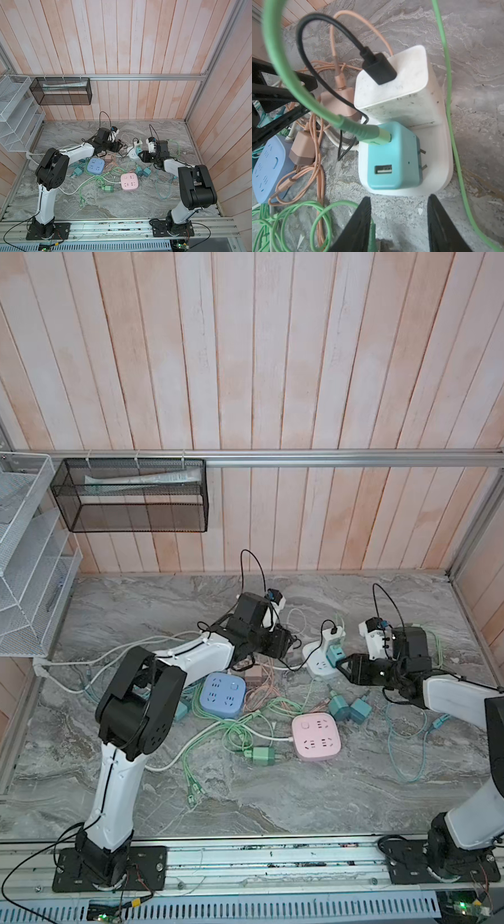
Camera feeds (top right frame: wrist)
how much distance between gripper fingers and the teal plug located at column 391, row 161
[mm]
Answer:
29 mm.
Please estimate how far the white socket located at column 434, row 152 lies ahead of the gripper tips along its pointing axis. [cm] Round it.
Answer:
It's 3 cm.
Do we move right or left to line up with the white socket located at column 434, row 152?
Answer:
Pretty sure it's right.
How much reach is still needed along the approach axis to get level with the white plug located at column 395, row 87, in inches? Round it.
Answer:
The white plug located at column 395, row 87 is 1 in ahead.
